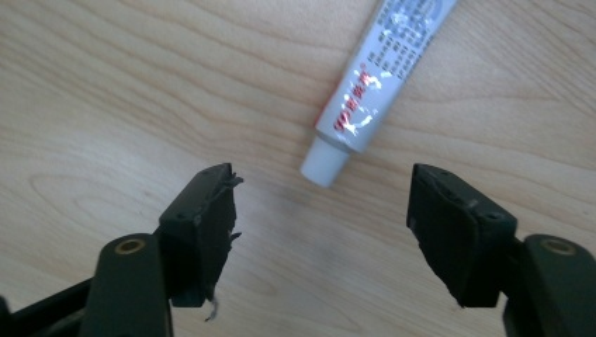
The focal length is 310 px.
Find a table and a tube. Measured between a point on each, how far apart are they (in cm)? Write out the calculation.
Table: at (106, 84), depth ≈ 12.4 cm
Tube: at (376, 77), depth ≈ 10.3 cm
Gap in the image plane ≈ 10.5 cm
Depth gap = 12.4 - 10.3 = 2.1 cm
Distance = sqrt(gap in the image plane^2 + depth gap^2) = sqrt(10.5^2 + 2.1^2) = 10.7 cm
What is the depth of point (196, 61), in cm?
12.1
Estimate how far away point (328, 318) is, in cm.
15.3
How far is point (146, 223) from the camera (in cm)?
14.2
